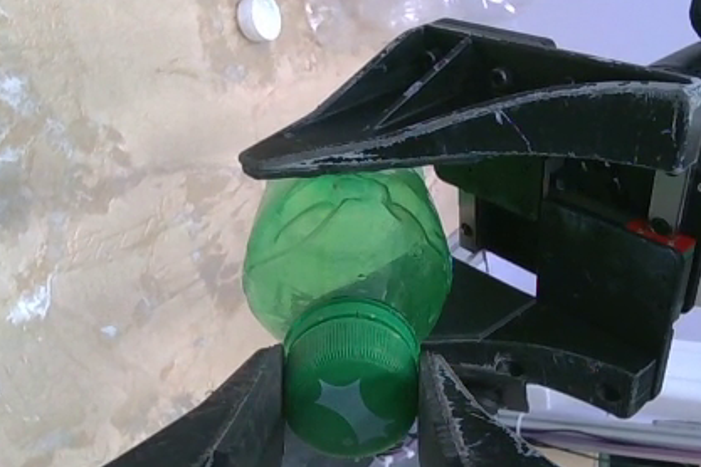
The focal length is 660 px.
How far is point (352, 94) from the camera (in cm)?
20.7
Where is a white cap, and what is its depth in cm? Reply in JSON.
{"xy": [258, 10], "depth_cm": 44.1}
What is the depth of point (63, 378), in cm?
32.6
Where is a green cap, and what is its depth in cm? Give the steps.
Pixel: (350, 346)
Opposite edges: (352, 299), (352, 456)
Span in pixels = 456 − 299 = 157 px
Actual span ≈ 3.3 cm
Depth = focal length × actual span / span in pixels = 660 × 3.3 / 157 = 13.9 cm
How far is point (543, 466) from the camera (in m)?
0.081
